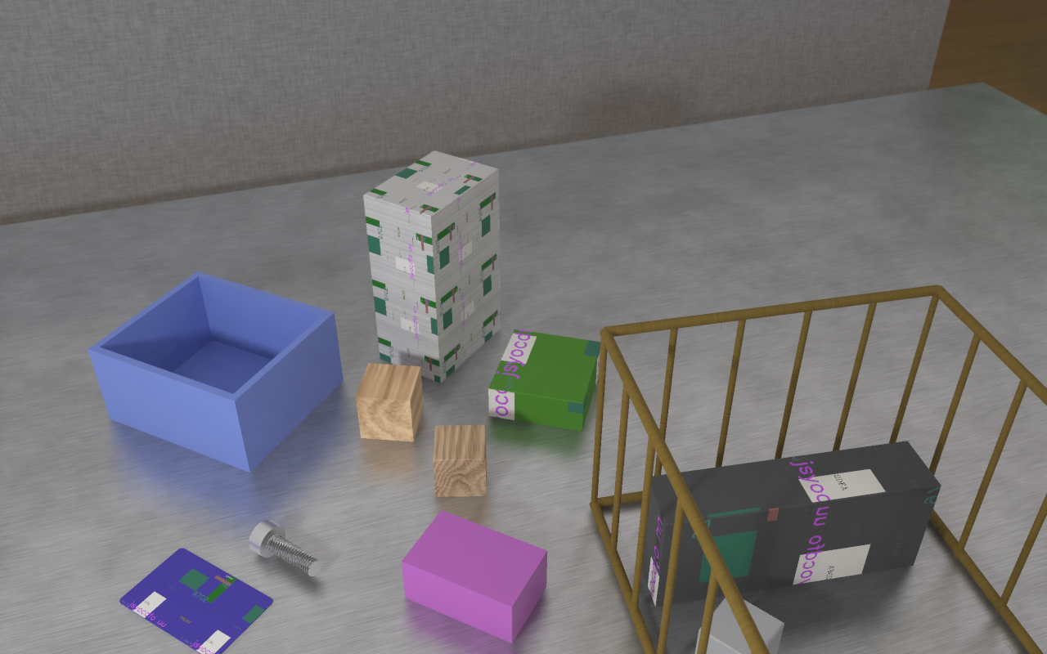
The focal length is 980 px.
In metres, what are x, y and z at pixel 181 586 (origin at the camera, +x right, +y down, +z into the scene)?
(-0.224, 0.170, 0.643)

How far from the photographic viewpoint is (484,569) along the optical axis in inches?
24.09

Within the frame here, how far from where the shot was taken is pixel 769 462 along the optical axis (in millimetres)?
631

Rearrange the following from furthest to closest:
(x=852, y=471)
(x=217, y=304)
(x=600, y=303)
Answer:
(x=600, y=303), (x=217, y=304), (x=852, y=471)

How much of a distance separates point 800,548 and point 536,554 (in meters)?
0.17

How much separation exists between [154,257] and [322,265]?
0.17 meters

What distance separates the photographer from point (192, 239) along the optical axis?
100.6cm

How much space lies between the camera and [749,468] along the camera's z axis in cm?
62.6

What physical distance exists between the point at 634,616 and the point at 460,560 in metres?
0.12

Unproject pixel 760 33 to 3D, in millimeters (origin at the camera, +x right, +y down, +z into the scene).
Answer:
(322, -399, 1333)

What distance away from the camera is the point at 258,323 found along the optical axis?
81.9cm

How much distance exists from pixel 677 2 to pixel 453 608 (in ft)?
3.00

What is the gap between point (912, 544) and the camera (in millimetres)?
645

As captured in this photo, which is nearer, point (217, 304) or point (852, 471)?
point (852, 471)

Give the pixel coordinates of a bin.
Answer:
(224, 356)

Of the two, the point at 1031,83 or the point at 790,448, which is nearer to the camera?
the point at 790,448

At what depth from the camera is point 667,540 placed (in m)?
0.59

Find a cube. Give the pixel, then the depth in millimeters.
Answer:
(390, 402), 738 millimeters

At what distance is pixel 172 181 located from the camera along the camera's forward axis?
1180 mm
